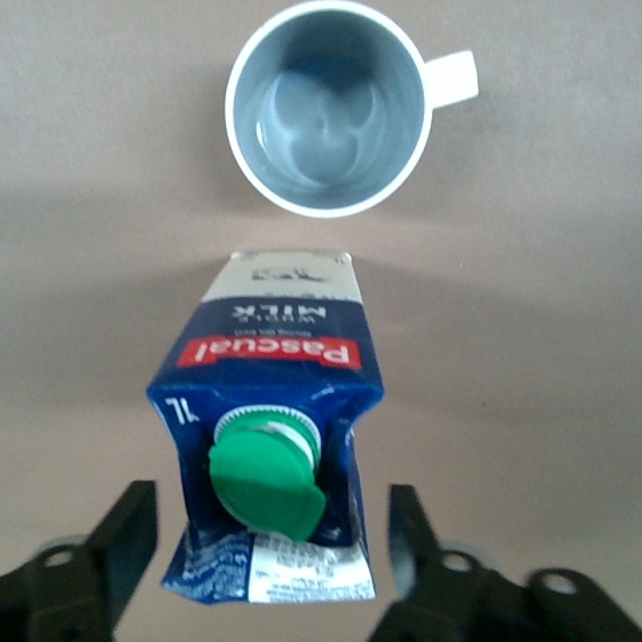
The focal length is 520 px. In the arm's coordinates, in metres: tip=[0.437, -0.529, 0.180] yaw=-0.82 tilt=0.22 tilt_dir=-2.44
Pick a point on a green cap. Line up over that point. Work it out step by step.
Green cap: pixel (266, 479)
Where the gripper would land: (272, 522)
Gap right in the picture ≈ 0.000 m
Gap up in the picture ≈ 0.026 m
Picture right, in the arm's axes = (cos(yaw), sin(yaw)) = (cos(-0.82), sin(-0.82)) = (0.682, -0.731)
Picture up, in the arm's axes = (-sin(yaw), cos(yaw)) = (0.731, 0.682)
Move = gap right · picture right + gap up · picture up = 0.000 · (0.682, -0.731) + 0.026 · (0.731, 0.682) = (0.019, 0.018) m
Target = tip + move = (0.437, -0.529) + (0.019, 0.018) = (0.456, -0.511) m
Length of the move = √(0.019² + 0.018²) = 0.026 m
Lined up already (within 0.02 m)? 0.026 ≥ 0.02, so no
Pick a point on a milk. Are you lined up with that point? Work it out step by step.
Milk: pixel (274, 415)
Where the gripper would land: (272, 522)
Gap right in the picture ≈ 0.002 m
Gap up in the picture ≈ 0.040 m
Picture right, in the arm's axes = (cos(yaw), sin(yaw)) = (cos(-0.82), sin(-0.82)) = (0.682, -0.731)
Picture up, in the arm's axes = (-sin(yaw), cos(yaw)) = (0.731, 0.682)
Move = gap right · picture right + gap up · picture up = 0.002 · (0.682, -0.731) + 0.040 · (0.731, 0.682) = (0.031, 0.026) m
Target = tip + move = (0.437, -0.529) + (0.031, 0.026) = (0.468, -0.503) m
Length of the move = √(0.031² + 0.026²) = 0.040 m
Lined up (within 0.02 m)? 0.040 ≥ 0.02, so no
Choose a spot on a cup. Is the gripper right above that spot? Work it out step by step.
Cup: pixel (328, 107)
Where the gripper would land: (272, 522)
Gap right in the picture ≈ 0.024 m
Gap up in the picture ≈ 0.138 m
Picture right, in the arm's axes = (cos(yaw), sin(yaw)) = (cos(-0.82), sin(-0.82)) = (0.682, -0.731)
Picture up, in the arm's axes = (-sin(yaw), cos(yaw)) = (0.731, 0.682)
Move = gap right · picture right + gap up · picture up = 0.024 · (0.682, -0.731) + 0.138 · (0.731, 0.682) = (0.117, 0.077) m
Target = tip + move = (0.437, -0.529) + (0.117, 0.077) = (0.554, -0.452) m
Length of the move = √(0.117² + 0.077²) = 0.140 m
Lined up (within 0.02 m)? 0.140 ≥ 0.02, so no
